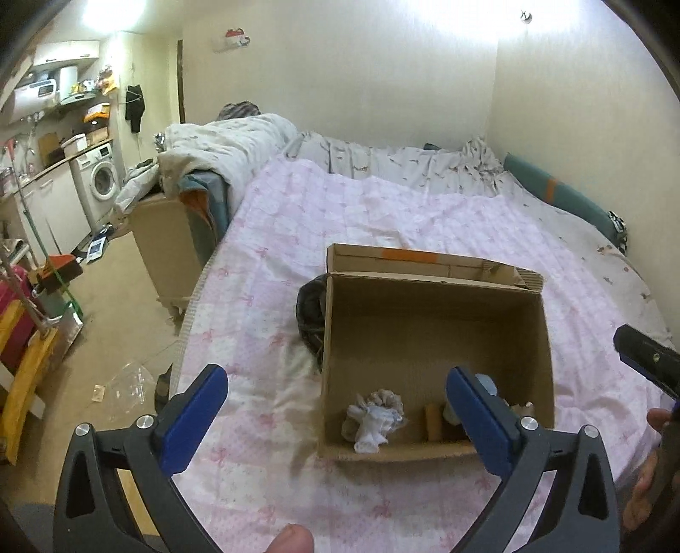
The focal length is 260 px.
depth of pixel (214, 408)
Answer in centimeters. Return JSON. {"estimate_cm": 9.2}
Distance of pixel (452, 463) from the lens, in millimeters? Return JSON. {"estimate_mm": 245}
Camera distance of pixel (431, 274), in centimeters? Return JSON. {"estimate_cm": 44.7}
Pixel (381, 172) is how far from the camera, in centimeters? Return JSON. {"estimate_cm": 97.5}
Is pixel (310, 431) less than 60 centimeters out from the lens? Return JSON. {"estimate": true}
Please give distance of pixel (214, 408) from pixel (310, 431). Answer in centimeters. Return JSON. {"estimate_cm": 23.0}
